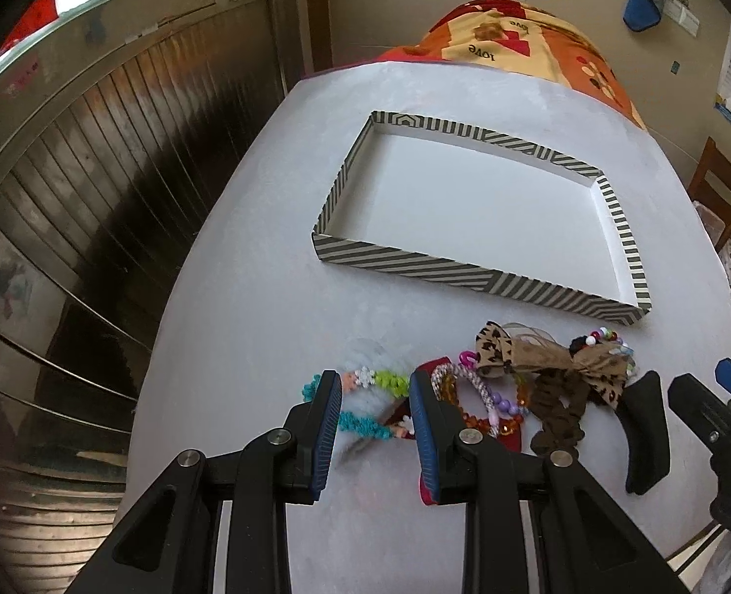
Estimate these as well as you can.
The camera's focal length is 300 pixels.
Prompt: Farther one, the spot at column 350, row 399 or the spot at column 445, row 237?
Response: the spot at column 445, row 237

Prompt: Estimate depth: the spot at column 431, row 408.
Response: 9 centimetres

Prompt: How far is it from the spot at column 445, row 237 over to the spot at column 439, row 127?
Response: 17 centimetres

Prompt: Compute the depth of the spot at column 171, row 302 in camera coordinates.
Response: 25 centimetres

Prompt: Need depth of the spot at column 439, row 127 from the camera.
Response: 34 centimetres

